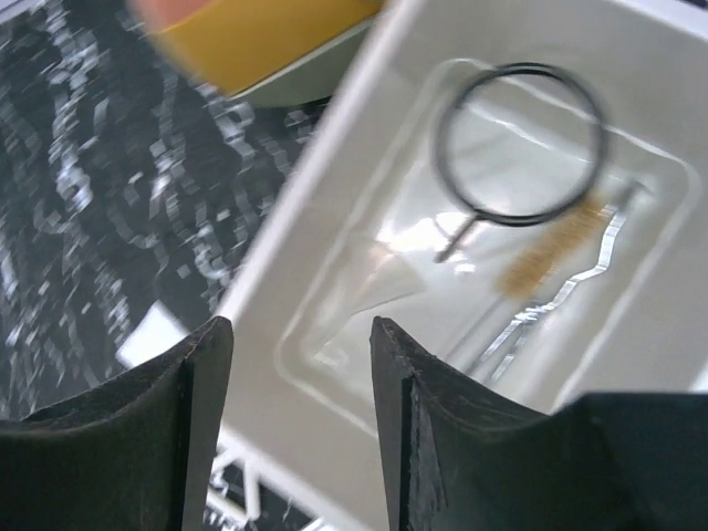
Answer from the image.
| the spot at (115,111) distance to camera (meters) | 0.42 |
| estimated 3D distance, the spot at (242,111) to the spot at (97,237) (meters) | 0.17 |
| proximity winner the spot at (634,297) vs the spot at (97,237) | spot at (634,297) |
| camera-to-spot at (270,146) distance (meters) | 0.39 |
